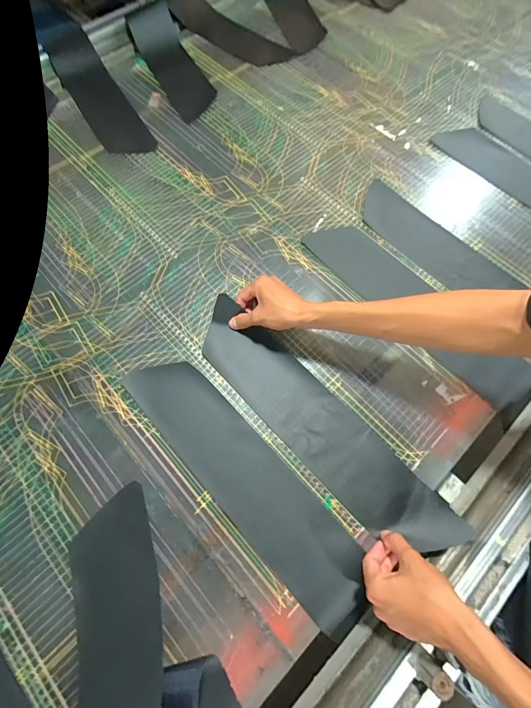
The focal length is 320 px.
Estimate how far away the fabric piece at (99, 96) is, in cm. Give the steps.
Edges: (60, 31), (142, 153)
Physical span: about 32.3 cm
Span in the image = sqrt((142 - 60)^2 + (153 - 31)^2) = 147 px
Depth = focal length * physical span / span in the image = 320 * 32.3 / 147 = 70.3 cm
